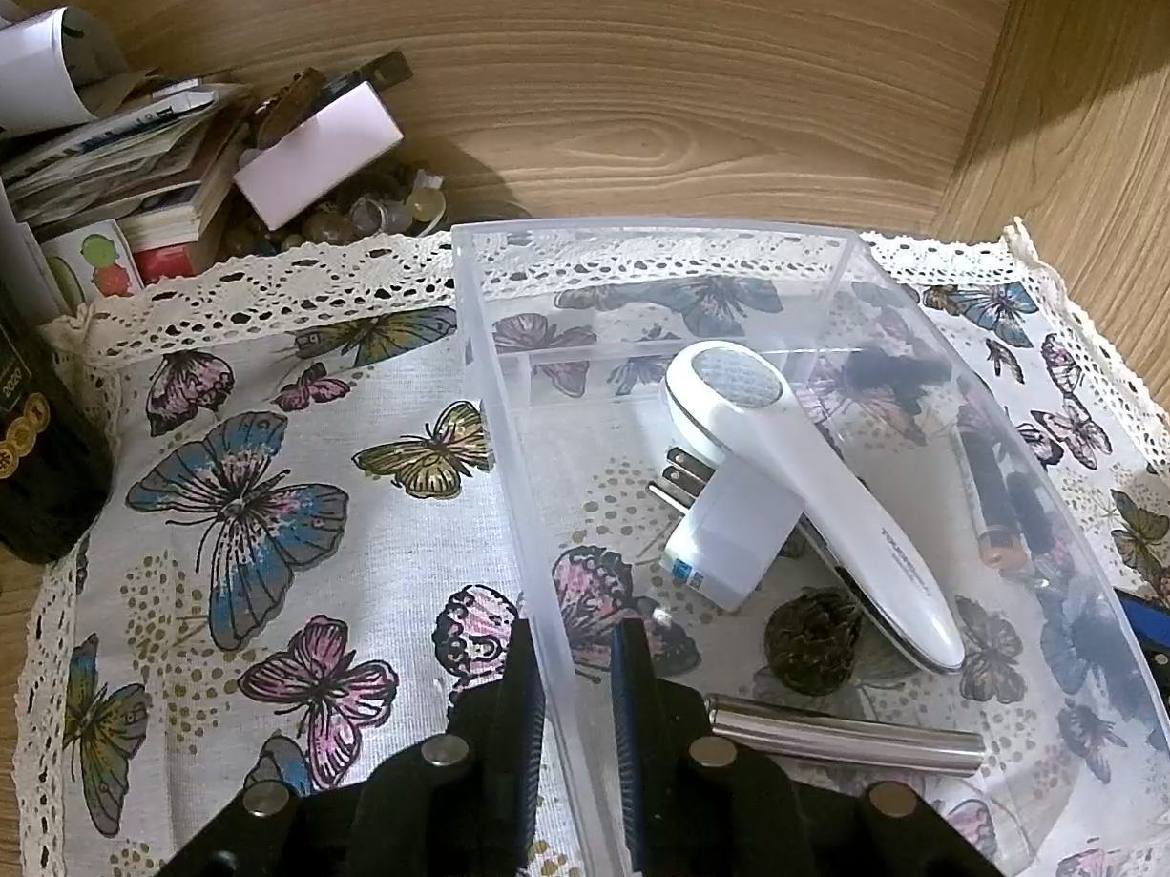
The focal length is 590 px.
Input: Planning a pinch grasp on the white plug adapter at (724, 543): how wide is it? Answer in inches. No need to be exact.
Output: 1 inch, roughly.
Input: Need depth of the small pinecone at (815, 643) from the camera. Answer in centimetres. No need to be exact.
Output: Its depth is about 17 centimetres.
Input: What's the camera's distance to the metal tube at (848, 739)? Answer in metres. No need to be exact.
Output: Around 0.15 metres.
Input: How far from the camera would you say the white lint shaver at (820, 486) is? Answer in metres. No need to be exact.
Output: It's about 0.18 metres away.
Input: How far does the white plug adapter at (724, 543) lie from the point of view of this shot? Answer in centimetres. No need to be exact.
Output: Close to 16 centimetres.
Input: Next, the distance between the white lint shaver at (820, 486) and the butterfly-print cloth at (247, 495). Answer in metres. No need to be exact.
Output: That's roughly 0.20 metres.
